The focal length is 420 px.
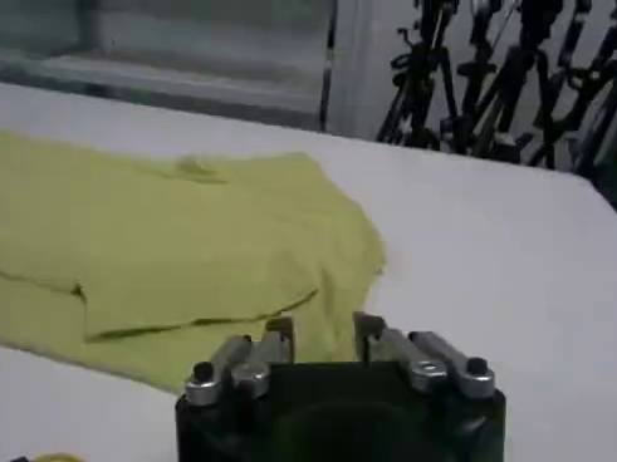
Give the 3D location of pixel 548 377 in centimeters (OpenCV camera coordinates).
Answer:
(16.0, 9.7, 27.0)

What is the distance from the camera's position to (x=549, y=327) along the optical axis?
0.315 m

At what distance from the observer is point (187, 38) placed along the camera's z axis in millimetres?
1475

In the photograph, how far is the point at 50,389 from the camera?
0.234m

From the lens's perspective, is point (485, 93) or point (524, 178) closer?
point (524, 178)

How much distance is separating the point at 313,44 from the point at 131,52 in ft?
2.090

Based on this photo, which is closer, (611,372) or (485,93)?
(611,372)

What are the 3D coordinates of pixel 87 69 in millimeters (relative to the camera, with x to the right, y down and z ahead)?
(-634, -462, 1204)

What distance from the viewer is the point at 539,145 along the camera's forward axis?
1.318 metres

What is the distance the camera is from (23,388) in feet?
0.764

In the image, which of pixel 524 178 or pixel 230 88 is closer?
pixel 524 178

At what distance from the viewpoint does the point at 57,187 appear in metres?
0.445

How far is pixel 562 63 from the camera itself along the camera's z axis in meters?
1.202

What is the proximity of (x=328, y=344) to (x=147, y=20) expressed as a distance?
1552mm

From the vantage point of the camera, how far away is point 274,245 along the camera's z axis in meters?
0.377

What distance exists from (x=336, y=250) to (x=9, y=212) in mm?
309

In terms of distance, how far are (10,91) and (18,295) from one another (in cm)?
62.1

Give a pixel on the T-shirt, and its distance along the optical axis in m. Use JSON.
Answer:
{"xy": [137, 240], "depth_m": 0.371}
